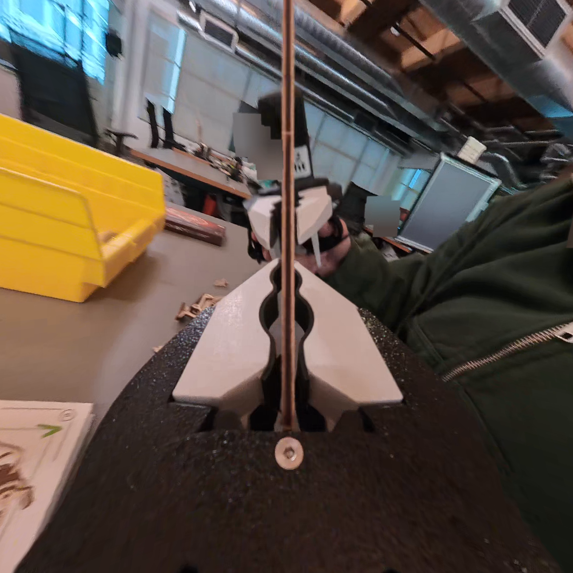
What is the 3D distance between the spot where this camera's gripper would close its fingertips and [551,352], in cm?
19.8

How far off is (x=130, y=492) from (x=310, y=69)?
5.999m

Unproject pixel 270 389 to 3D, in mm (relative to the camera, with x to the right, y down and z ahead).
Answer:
(-13, 87, 201)

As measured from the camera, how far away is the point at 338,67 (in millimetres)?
4393

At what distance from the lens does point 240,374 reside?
0.070 m

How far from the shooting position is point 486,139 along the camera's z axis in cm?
480.0

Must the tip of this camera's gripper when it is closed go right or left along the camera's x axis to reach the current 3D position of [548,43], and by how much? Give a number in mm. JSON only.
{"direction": "right", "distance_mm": 2319}

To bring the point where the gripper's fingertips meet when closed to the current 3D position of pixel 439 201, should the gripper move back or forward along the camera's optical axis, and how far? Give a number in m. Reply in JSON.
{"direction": "forward", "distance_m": 0.735}

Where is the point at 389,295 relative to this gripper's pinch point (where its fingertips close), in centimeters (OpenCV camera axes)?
(15.1, 2.9, 19.9)

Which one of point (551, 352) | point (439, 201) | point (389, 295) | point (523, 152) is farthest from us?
point (523, 152)

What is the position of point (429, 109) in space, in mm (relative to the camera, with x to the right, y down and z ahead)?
(2676, -3325, 4505)

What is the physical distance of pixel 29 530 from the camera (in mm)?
95

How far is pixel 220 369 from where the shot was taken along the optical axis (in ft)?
0.235

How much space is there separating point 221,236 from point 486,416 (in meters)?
0.451

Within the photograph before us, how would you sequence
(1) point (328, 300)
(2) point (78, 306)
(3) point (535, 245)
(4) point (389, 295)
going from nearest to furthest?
(1) point (328, 300) < (2) point (78, 306) < (3) point (535, 245) < (4) point (389, 295)

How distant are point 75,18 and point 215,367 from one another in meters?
7.041

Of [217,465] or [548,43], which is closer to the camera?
[217,465]

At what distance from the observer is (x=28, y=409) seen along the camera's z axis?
0.406 ft

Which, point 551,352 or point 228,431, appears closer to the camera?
point 228,431

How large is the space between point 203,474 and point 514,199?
40.4cm

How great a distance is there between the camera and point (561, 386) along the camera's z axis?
0.158 m

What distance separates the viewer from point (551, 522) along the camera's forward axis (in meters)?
0.138

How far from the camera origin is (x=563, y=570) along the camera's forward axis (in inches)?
5.07

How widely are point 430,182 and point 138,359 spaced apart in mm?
1008

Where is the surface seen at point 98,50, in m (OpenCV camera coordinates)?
(-3.646, -4.566, 4.658)

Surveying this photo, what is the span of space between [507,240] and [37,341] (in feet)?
1.404

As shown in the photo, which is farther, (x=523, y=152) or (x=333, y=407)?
(x=523, y=152)
